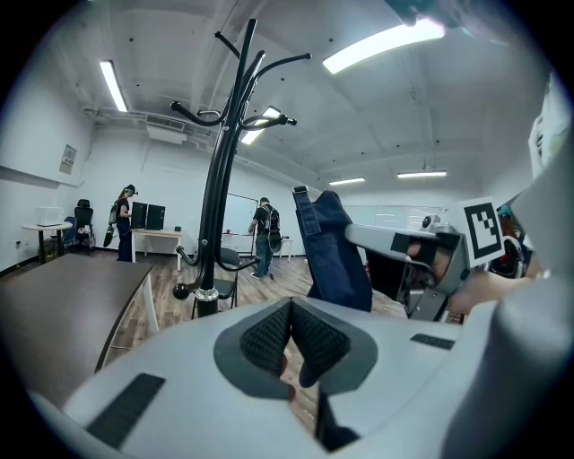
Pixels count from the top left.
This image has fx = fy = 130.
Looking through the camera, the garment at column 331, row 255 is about 0.15 m away.
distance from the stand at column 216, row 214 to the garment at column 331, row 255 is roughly 0.23 m
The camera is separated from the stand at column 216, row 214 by 0.25 m.
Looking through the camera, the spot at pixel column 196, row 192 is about 2.94 m away.
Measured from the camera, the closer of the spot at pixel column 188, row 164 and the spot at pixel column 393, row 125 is the spot at pixel column 393, row 125.
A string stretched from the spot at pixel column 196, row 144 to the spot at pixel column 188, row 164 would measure 0.54 m.
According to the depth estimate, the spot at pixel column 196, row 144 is 2.50 m from the camera.
